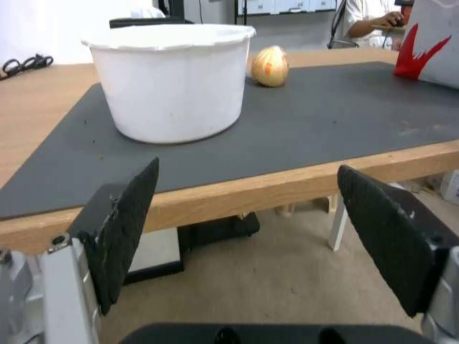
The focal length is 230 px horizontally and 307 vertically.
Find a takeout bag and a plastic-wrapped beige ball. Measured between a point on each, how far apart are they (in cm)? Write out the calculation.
Takeout bag: at (429, 50), depth ≈ 47.7 cm
Plastic-wrapped beige ball: at (270, 65), depth ≈ 45.8 cm
Gap across the image ≈ 33.5 cm
Depth gap = 47.7 - 45.8 = 1.9 cm
Straight-line distance = √(gap across the image² + depth gap²) = √(33.5² + 1.9²) = 33.6 cm
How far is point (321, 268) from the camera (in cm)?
113.5
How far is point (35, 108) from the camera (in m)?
0.412
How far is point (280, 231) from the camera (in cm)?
132.0
